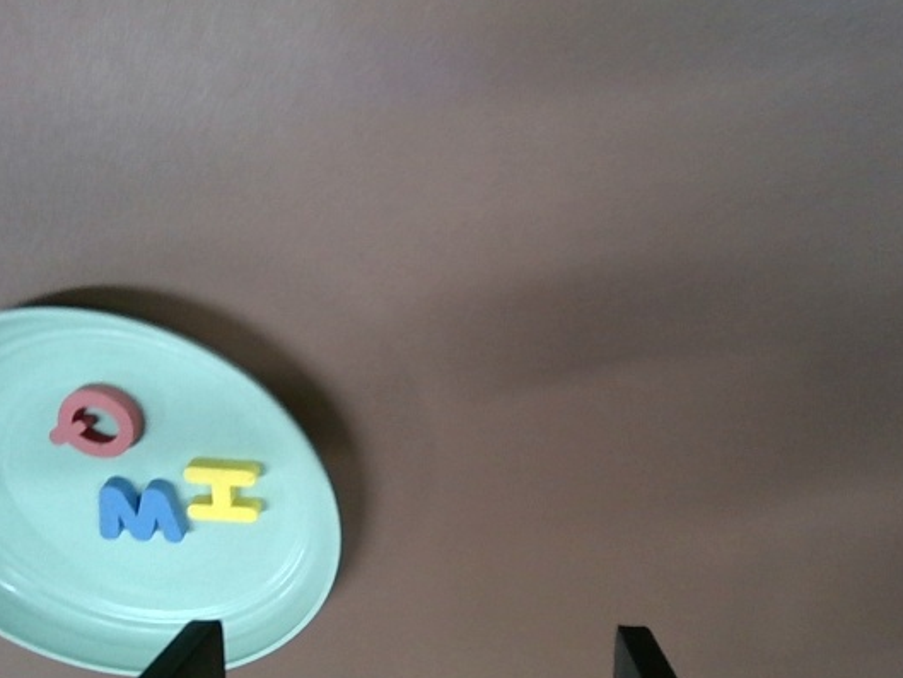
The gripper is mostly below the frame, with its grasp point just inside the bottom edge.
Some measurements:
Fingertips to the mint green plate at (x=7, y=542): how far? 0.259 metres
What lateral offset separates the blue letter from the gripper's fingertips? left: 0.143 metres
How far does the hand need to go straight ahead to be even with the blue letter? 0.138 metres
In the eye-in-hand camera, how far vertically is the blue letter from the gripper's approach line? up: 0.003 metres
